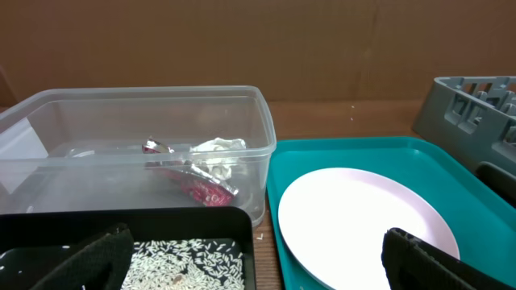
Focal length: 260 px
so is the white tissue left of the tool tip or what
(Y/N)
Y
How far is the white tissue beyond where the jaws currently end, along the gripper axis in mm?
about 147 mm
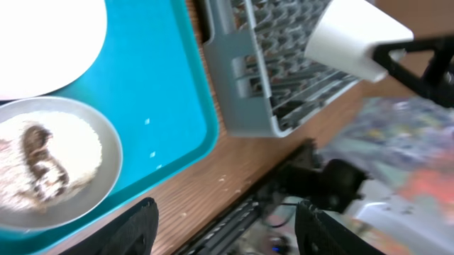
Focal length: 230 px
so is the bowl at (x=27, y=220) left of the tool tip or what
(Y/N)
Y
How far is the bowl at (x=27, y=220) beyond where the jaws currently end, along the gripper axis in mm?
about 75 mm
